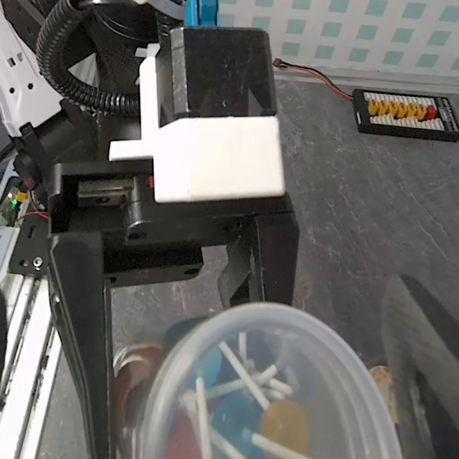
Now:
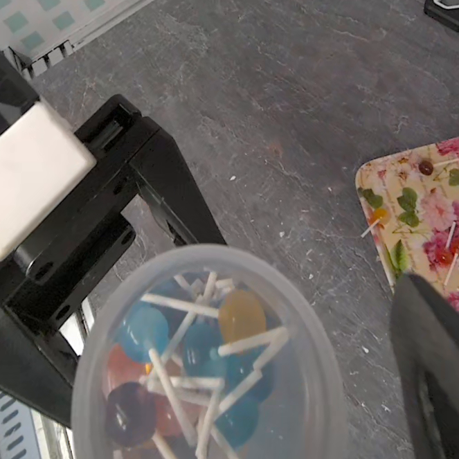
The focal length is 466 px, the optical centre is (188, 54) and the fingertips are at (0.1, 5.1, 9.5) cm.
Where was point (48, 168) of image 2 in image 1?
[252, 169]
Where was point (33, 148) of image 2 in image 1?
[253, 146]
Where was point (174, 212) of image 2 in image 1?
[263, 287]
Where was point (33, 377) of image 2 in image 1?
[88, 307]
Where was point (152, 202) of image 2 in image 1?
[241, 262]
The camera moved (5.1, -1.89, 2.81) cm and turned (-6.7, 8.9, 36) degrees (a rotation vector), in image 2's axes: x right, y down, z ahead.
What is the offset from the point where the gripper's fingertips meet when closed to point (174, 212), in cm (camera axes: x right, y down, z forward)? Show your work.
Same point in image 1: (263, 287)
Lens distortion: small
Corrected for the turn = (263, 287) rotated by (6.7, -8.9, -36) degrees = (290, 160)
Disparity in x = 290 - 174 = 116 px
Pixels from centre = 290 - 188 = 102 px
Depth = (focal length * move right - pixels from centre * move ahead) / disparity = (466 * 5.1 - 102 * 2.81) / 116 = (2376.6 - 286.62) / 116 = 2089.98 / 116 = 18.0 cm
Right of the camera ~ -0.5 cm
Down from the camera ~ 5.7 cm
From the fingertips = (right, down, depth) - fingertips = (-0.5, 5.7, 18.0) - (0.1, 5.1, 9.5) = (-0.6, 0.6, 8.5) cm
Is that point where the fingertips would close? no
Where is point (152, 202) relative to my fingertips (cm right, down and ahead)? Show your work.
Same point in image 1: (241, 262)
Lens distortion: small
Corrected for the turn = (241, 262) rotated by (6.7, -8.9, -36) degrees = (261, 154)
Disparity in x = 261 - 152 = 109 px
Pixels from centre = 261 - 188 = 73 px
Depth = (focal length * move right - pixels from centre * move ahead) / disparity = (466 * 5.1 - 73 * 2.81) / 109 = (2376.6 - 205.13) / 109 = 2171.47 / 109 = 19.9 cm
Right of the camera ~ -1.5 cm
Down from the camera ~ 5.9 cm
From the fingertips = (right, down, depth) - fingertips = (-1.5, 5.9, 19.9) - (0.1, 5.1, 9.5) = (-1.6, 0.8, 10.4) cm
Is that point where the fingertips would close? no
